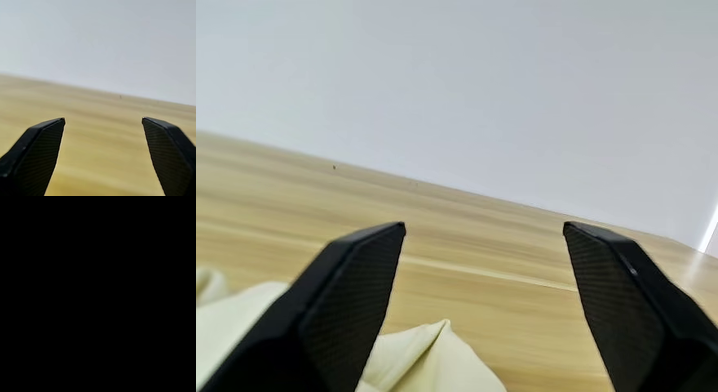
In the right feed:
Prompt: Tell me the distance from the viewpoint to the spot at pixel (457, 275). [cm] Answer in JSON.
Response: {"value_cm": 27.9}

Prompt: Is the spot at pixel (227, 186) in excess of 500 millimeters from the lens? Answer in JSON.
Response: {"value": false}

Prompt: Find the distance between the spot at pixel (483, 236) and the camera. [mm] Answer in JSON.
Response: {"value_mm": 401}

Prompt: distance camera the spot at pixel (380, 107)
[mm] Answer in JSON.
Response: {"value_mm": 523}

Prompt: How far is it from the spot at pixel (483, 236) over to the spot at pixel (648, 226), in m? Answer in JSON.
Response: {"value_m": 0.523}

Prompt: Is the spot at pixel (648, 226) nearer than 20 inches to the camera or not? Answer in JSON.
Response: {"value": false}

